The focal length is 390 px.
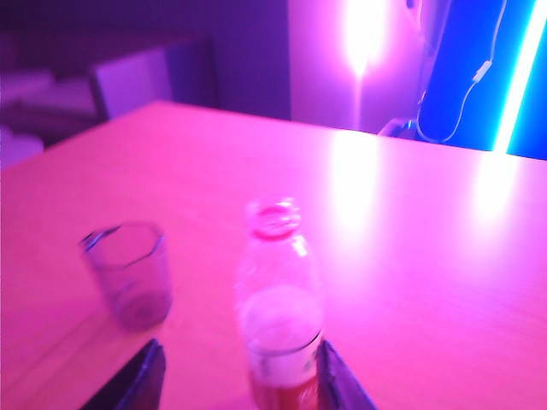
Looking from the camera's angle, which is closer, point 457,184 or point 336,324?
point 336,324

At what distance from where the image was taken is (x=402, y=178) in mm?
725

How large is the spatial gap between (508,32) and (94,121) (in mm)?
1819

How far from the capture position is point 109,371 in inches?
16.21

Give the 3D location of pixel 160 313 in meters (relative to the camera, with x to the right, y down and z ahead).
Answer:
(-0.139, 0.128, 0.458)

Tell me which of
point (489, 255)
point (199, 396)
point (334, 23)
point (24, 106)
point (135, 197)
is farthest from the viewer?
point (24, 106)

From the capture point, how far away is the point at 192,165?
2.713 ft

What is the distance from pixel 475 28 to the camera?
110.9cm

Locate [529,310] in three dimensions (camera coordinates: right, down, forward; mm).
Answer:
(286, 122, 444)

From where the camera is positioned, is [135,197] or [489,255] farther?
[135,197]

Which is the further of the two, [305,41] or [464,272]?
[305,41]

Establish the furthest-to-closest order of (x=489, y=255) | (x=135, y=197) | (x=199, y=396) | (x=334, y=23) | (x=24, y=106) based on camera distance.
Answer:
(x=24, y=106)
(x=334, y=23)
(x=135, y=197)
(x=489, y=255)
(x=199, y=396)

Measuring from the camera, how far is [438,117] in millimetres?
1266

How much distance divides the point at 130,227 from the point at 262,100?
6.293 feet

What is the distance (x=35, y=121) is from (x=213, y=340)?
218.7cm

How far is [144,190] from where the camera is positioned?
29.41 inches

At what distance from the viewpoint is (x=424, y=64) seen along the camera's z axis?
135.4 cm

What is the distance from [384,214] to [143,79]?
172.1cm

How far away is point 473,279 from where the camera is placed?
49.2 centimetres

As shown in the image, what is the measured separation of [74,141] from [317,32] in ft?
3.27

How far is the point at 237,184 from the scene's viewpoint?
744mm

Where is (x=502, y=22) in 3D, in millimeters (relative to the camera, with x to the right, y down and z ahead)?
(606, -491, 1055)

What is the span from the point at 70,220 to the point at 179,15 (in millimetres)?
1967
